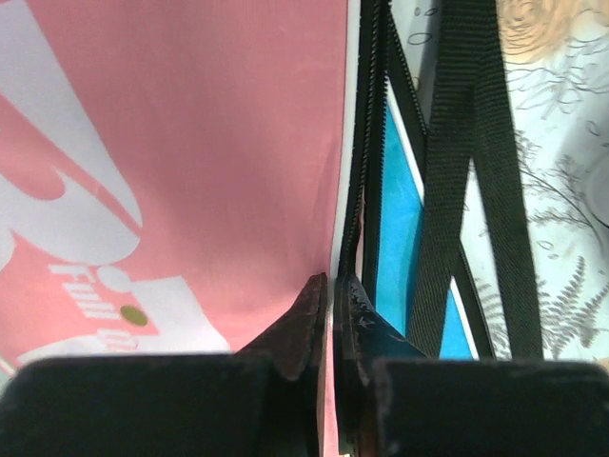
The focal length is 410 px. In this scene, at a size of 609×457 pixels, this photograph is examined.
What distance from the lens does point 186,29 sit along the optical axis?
5.18 inches

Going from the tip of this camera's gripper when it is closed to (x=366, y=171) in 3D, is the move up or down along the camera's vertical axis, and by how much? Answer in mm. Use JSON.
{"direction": "up", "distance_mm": 41}

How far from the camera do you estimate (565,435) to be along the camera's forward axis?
2.7 centimetres

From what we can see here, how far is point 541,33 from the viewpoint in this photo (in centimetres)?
14.5

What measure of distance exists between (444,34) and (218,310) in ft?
0.463

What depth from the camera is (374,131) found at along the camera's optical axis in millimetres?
139

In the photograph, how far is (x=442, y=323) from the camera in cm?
18.6

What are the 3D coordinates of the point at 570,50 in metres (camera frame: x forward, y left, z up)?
(0.148, -0.102, 0.068)

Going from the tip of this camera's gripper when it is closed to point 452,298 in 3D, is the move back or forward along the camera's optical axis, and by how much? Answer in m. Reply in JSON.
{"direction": "forward", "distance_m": 0.032}

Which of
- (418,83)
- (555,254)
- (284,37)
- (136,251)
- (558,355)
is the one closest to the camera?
(284,37)

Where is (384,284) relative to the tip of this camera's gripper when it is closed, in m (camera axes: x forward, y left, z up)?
(0.028, -0.023, -0.004)

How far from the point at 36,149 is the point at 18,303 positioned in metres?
0.077

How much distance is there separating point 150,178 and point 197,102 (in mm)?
36

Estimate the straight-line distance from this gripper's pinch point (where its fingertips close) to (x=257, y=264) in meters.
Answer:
0.035

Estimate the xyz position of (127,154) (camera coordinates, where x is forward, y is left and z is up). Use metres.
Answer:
(0.155, 0.064, 0.027)

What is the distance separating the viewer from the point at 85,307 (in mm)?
191

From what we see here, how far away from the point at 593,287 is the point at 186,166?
212 mm

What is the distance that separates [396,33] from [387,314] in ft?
0.380

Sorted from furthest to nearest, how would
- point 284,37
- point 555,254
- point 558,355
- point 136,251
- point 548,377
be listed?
point 558,355, point 555,254, point 136,251, point 284,37, point 548,377

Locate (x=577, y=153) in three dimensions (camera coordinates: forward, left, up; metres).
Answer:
(0.168, -0.119, 0.033)

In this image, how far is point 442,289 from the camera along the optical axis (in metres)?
0.177

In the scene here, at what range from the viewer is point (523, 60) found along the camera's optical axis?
15.0 centimetres

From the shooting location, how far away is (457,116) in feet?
0.492

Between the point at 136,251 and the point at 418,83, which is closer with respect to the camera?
the point at 418,83

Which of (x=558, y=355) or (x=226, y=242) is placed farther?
(x=558, y=355)

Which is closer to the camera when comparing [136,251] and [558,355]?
[136,251]

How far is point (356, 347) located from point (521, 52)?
13.5cm
